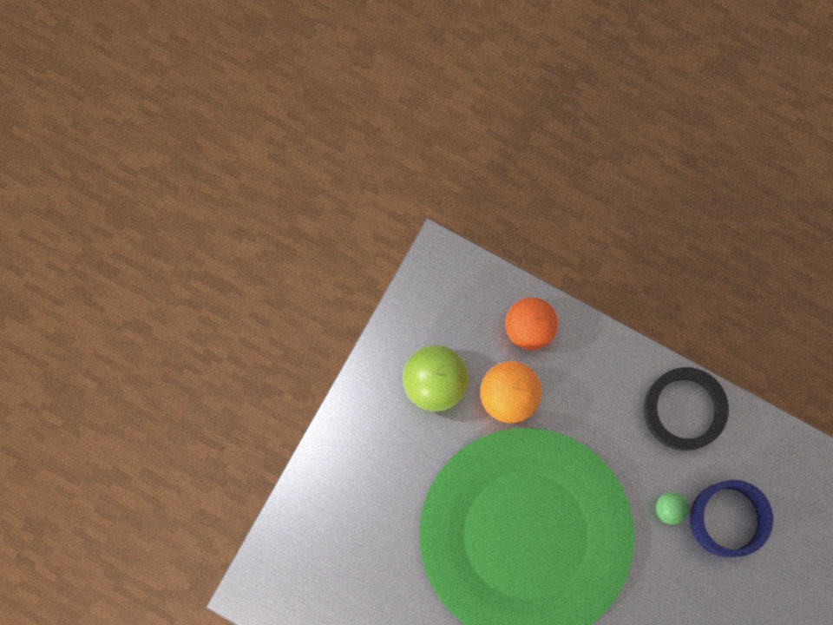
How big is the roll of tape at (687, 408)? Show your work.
True span ≈ 10.5 cm
Endpoints: (644, 408), (728, 408)
Span in pixels = 728 - 644 = 84 px
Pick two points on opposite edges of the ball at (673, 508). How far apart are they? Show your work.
True span ≈ 3.9 cm
Endpoints: (656, 508), (688, 508)
Span in pixels = 688 - 656 = 32 px
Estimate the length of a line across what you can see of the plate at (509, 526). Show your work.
True span ≈ 26.4 cm
Endpoints: (419, 526), (632, 526)
Span in pixels = 632 - 419 = 213 px
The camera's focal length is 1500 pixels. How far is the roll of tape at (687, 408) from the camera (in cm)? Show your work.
Depth = focal length * true span / span in pixels = 1500 * 10.5 / 84 = 187.5 cm
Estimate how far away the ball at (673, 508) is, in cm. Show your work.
Depth = focal length * true span / span in pixels = 1500 * 3.9 / 32 = 182.8 cm
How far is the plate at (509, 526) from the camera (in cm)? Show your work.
Depth = focal length * true span / span in pixels = 1500 * 26.4 / 213 = 185.9 cm
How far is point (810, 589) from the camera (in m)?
1.851
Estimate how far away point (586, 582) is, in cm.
184.2
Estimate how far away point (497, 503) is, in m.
1.864
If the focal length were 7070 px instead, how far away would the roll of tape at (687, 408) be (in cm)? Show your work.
Depth = focal length * true span / span in pixels = 7070 * 10.5 / 84 = 883.8 cm
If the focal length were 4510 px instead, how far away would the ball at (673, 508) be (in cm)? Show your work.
Depth = focal length * true span / span in pixels = 4510 * 3.9 / 32 = 549.7 cm
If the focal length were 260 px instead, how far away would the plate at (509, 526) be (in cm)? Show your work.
Depth = focal length * true span / span in pixels = 260 * 26.4 / 213 = 32.2 cm
